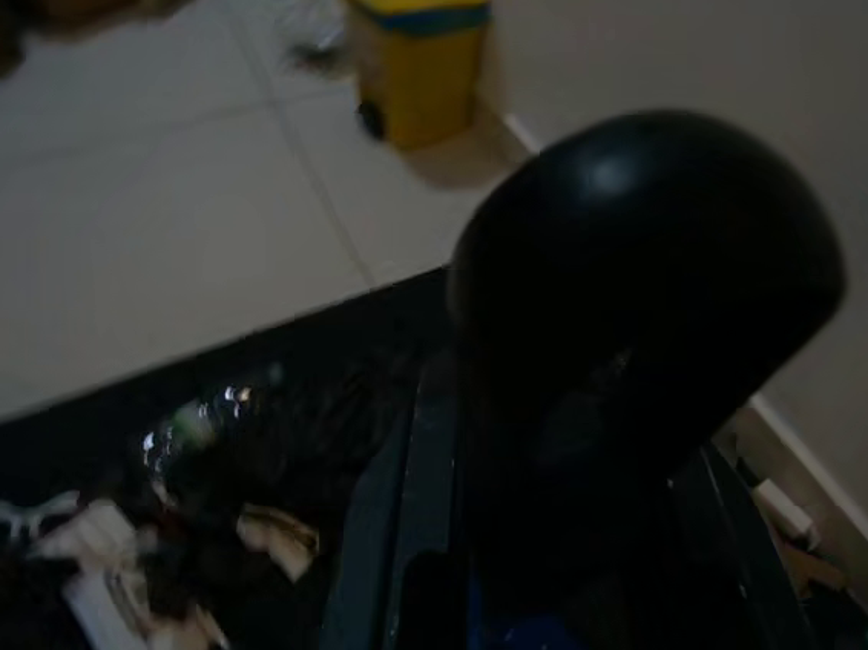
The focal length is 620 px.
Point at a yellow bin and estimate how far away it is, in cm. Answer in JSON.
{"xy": [417, 2], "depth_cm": 96.2}
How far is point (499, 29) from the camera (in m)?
1.049
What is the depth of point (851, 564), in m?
0.722
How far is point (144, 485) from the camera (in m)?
0.709
